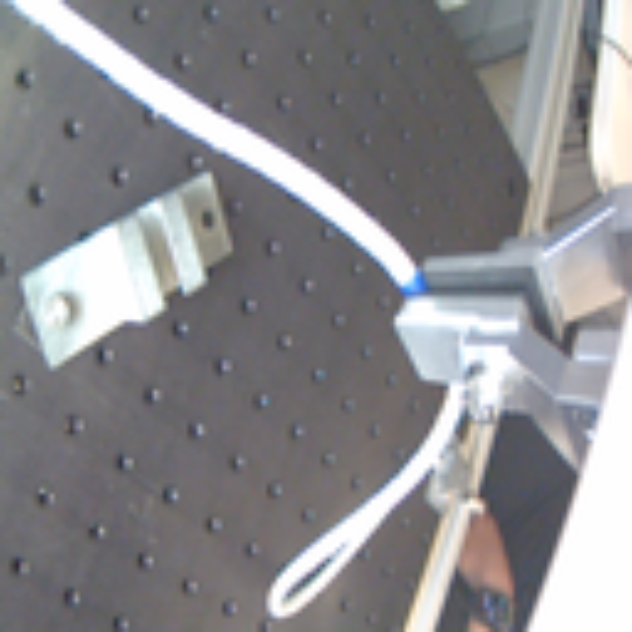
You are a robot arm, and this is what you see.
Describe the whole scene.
A dark board with a regular grid of holes fills most of the view, with a silver metal piece resting on the left. A white cable runs down from the top left to a grey gripper on the right, and a white loop hangs below the gripper. Part of a person's arm with something dark on the wrist is visible near the bottom right.
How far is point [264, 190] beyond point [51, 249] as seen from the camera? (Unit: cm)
About 6.0 cm.
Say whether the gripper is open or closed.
Closed on an object
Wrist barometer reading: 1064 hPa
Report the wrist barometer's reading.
1064 hPa
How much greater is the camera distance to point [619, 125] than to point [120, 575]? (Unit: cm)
About 31.1 cm.
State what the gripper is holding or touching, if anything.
The gripper is holding a white cable with a bit of blue on it.
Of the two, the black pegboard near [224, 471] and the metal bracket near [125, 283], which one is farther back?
The black pegboard.
